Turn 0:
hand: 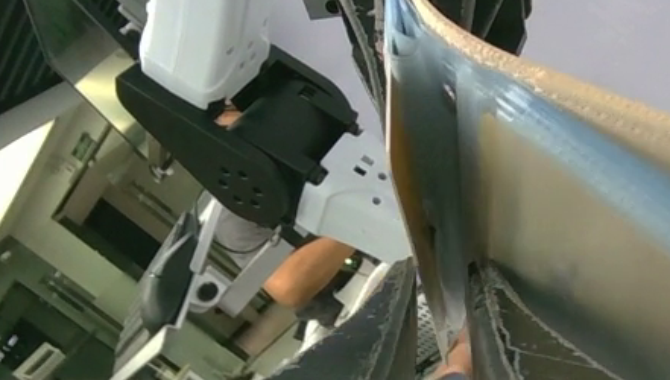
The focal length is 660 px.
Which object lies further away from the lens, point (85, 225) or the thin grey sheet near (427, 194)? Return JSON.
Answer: {"answer": "point (85, 225)"}
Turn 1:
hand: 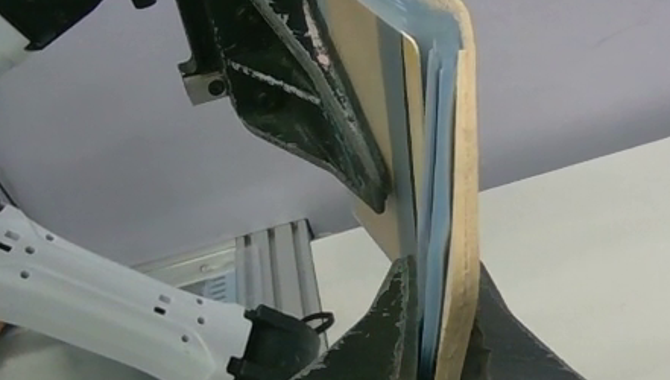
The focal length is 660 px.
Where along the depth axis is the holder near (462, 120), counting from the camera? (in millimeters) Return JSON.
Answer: {"answer_mm": 103}
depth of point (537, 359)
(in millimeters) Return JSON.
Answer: {"answer_mm": 85}
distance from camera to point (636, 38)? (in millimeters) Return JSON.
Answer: {"answer_mm": 752}
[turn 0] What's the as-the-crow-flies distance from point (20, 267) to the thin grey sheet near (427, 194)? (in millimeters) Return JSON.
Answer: {"answer_mm": 5335}
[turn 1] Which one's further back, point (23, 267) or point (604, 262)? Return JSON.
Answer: {"answer": "point (604, 262)"}
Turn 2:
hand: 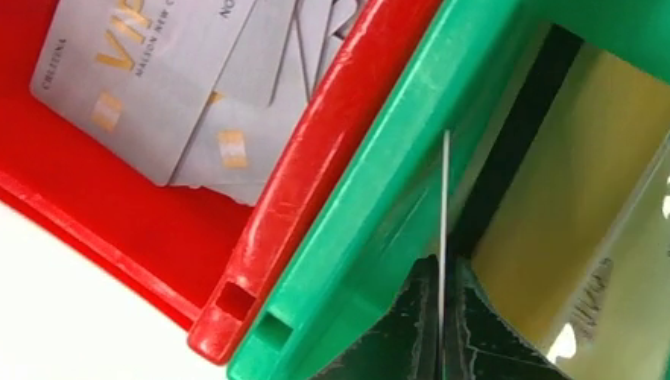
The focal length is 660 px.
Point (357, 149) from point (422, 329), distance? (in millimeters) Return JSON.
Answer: {"answer_mm": 37}
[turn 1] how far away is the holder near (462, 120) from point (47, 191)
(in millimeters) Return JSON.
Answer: {"answer_mm": 761}
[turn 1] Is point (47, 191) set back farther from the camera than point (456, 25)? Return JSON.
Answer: {"answer": true}
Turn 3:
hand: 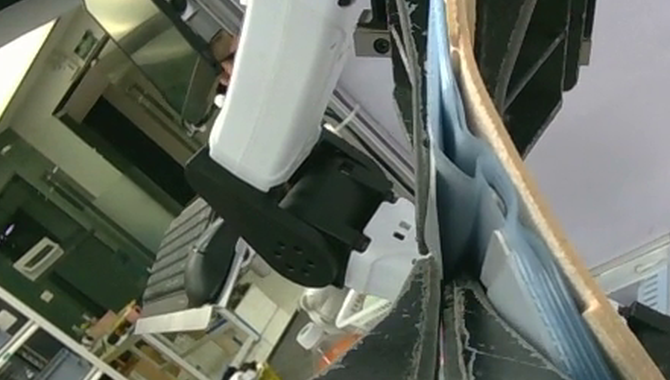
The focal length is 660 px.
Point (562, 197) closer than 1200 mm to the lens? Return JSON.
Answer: {"answer": true}
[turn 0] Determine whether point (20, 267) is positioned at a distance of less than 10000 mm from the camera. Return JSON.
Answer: {"answer": true}
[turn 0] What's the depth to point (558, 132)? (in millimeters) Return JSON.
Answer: {"answer_mm": 98}
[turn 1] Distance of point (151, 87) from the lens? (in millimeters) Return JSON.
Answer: {"answer_mm": 725}
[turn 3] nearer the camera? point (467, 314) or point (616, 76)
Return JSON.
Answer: {"answer": "point (467, 314)"}
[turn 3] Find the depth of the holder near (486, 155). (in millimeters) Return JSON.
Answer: {"answer_mm": 105}
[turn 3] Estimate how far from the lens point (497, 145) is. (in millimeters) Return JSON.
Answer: {"answer_mm": 102}
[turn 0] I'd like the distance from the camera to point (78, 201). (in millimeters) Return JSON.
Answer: {"answer_mm": 5080}
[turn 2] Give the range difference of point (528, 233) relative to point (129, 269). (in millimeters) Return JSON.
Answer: {"answer_mm": -29}
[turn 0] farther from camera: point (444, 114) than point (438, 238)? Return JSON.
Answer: {"answer": false}
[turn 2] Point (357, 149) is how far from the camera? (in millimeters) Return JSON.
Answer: {"answer_mm": 122}
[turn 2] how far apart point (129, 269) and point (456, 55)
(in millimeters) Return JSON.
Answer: {"answer_mm": 119}
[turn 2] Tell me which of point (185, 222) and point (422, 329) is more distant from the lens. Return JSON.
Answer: {"answer": "point (185, 222)"}
